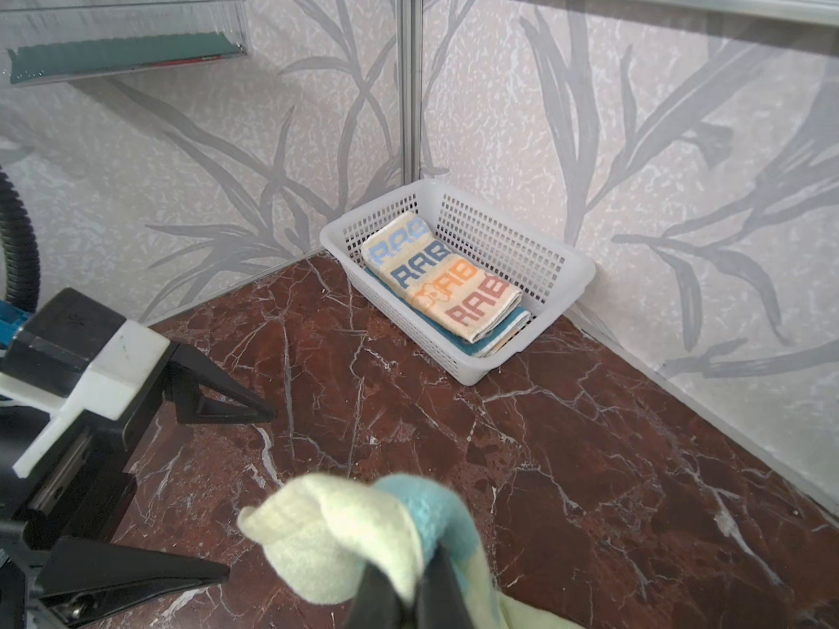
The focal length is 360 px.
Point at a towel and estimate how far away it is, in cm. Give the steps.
Location: (442, 284)
Edge pixels: (375, 232), (499, 322)
Apparent size = sqrt((499 - 375)**2 + (322 - 232)**2) = 153 px
Actual size ~ 25.1 cm
Distance from the camera = focal length * actual size / apparent size = 360 * 25.1 / 153 = 59.1 cm
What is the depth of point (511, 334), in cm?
53.7
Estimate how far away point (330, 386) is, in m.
0.502
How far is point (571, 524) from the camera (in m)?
0.382
